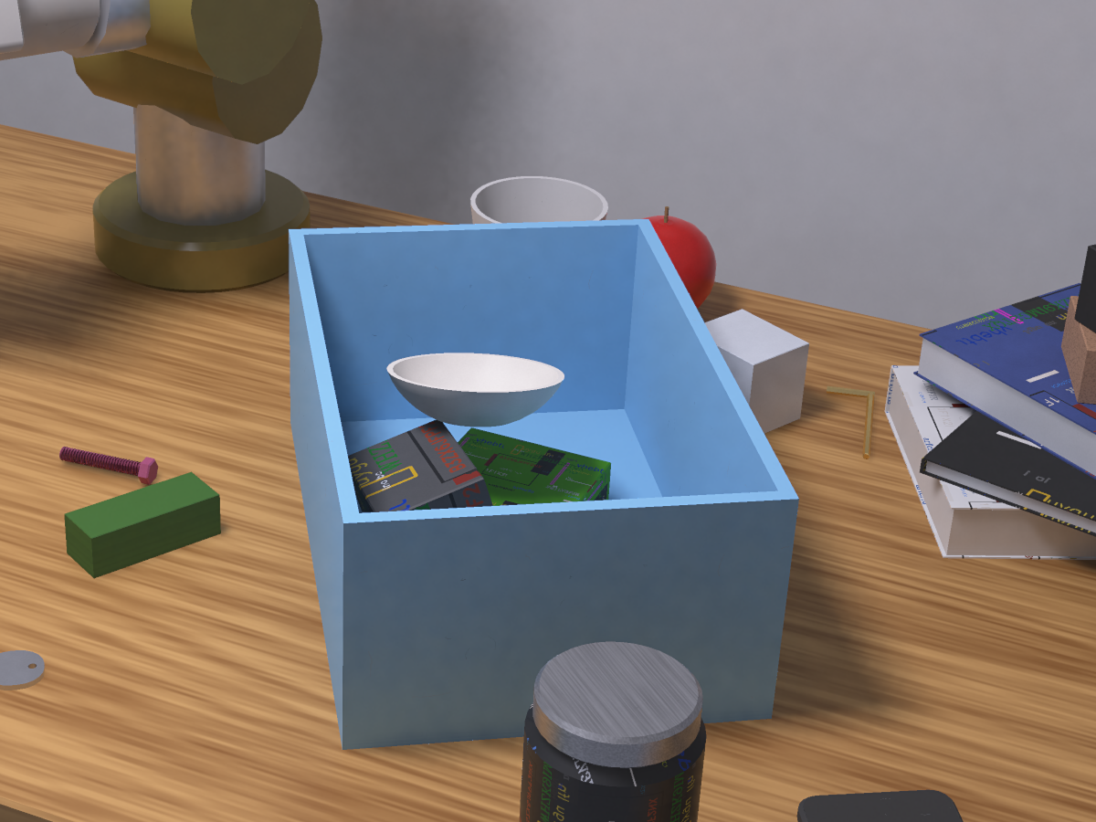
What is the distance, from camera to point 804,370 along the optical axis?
1239mm

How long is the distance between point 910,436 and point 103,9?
50.2 centimetres

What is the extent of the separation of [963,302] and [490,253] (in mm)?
563

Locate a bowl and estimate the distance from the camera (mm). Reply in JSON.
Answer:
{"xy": [475, 378], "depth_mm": 1130}

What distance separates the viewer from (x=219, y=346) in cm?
129.8

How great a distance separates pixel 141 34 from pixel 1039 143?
688 millimetres

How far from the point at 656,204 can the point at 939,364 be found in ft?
1.715

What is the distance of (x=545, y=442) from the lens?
3.971 ft

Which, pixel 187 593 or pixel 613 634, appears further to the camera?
pixel 187 593

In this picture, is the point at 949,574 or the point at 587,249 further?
the point at 587,249

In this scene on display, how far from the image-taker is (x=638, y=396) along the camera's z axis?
1.211 m

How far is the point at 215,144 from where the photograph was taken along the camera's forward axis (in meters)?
1.341

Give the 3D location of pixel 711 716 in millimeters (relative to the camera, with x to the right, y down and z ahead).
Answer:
(75, 141, 994)

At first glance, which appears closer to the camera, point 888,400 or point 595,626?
point 595,626

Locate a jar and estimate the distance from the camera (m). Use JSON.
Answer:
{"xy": [613, 738], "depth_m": 0.816}

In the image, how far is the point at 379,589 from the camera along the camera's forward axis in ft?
3.040

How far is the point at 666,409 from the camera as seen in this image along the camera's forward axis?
1.148 metres

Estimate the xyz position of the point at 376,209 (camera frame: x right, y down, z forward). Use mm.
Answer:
(-118, -139, 1487)

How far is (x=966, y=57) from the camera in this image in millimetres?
1544
